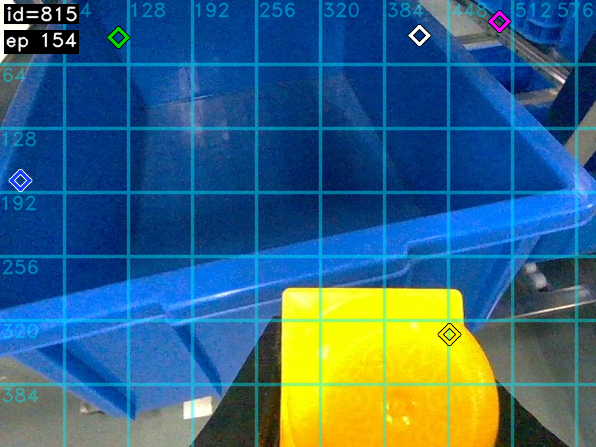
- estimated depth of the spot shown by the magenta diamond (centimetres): 78.5
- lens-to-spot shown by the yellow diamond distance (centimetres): 6.4
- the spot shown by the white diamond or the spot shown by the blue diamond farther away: spot shown by the white diamond
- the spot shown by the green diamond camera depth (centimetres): 57.1
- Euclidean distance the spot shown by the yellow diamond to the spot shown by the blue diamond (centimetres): 31.7
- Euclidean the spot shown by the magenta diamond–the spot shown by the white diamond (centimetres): 53.0
